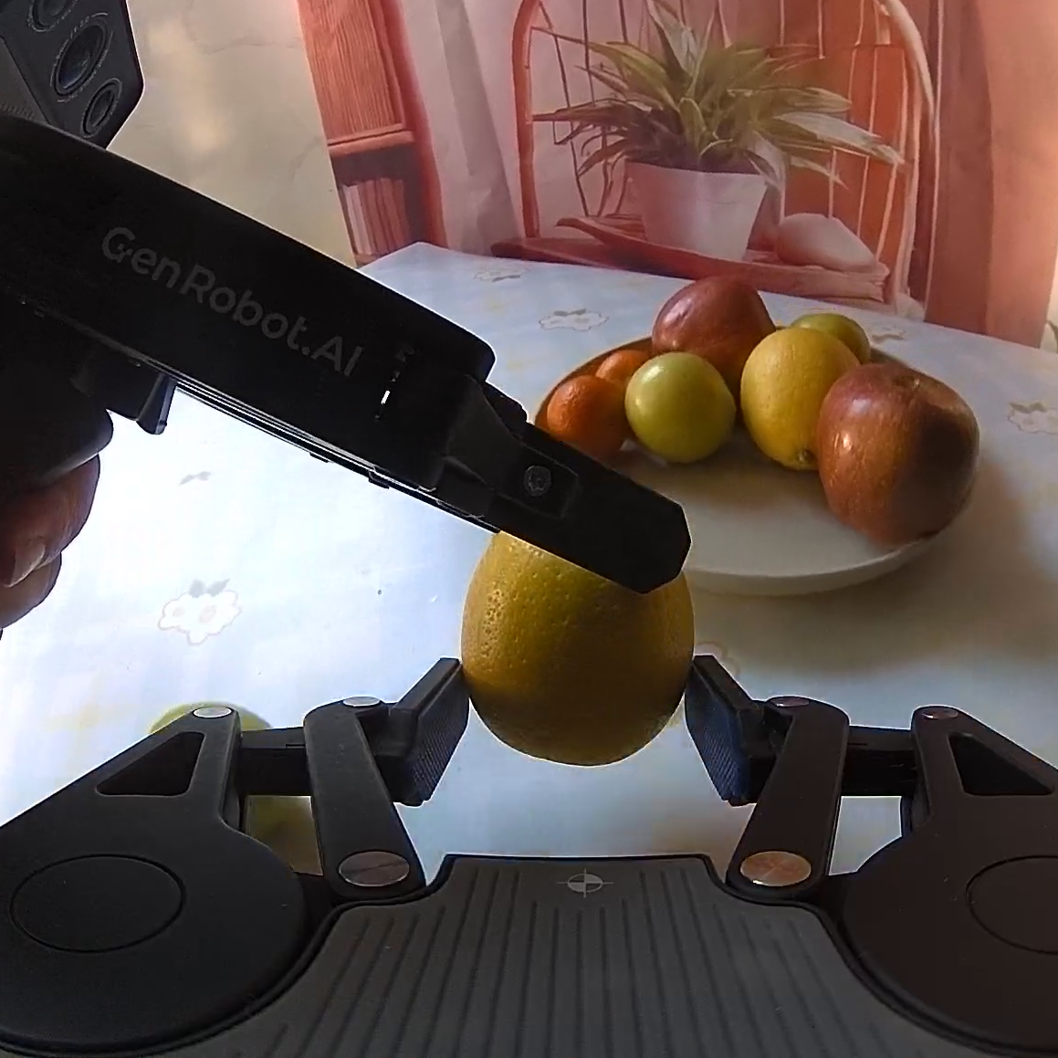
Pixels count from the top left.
After rotating the image 180 degrees, would the yellow lemon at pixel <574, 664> be shown lower than the green fruit at pixel <681, 404>? no
If the gripper traveled in a straight line from the camera to each object, which trip would be longer, the yellow lemon or the green fruit at pixel <681, 404>? the green fruit
Suppose you list the objects from nearest to farthest relative to the camera. Is the green fruit at pixel <681, 404> listed later than the yellow lemon? yes
